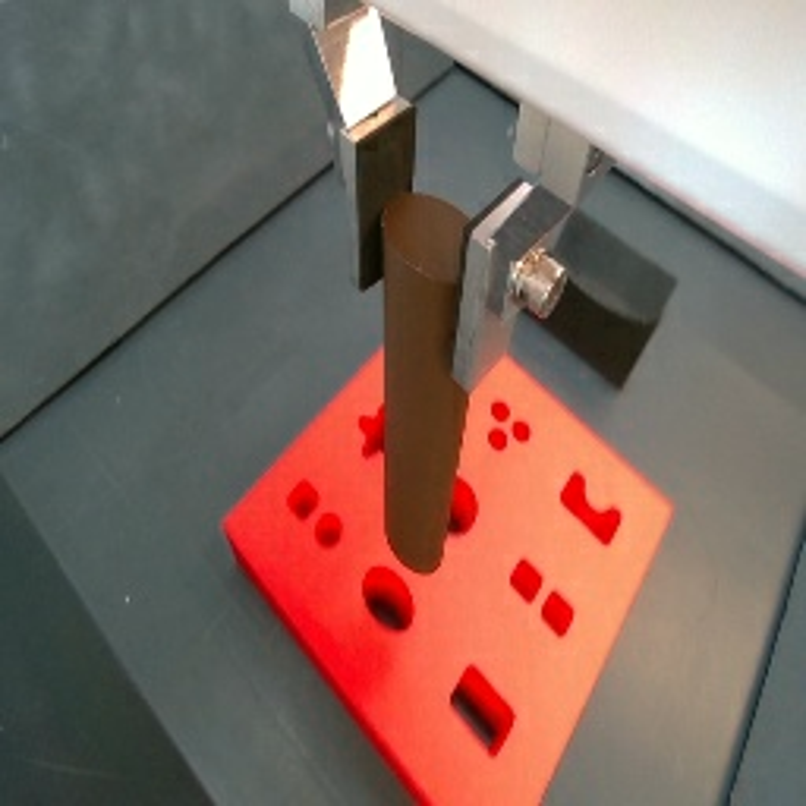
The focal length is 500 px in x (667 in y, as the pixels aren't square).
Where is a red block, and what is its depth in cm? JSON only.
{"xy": [473, 678], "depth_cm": 31.3}
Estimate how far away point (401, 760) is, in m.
0.278
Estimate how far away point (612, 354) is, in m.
0.449
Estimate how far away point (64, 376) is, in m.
0.415
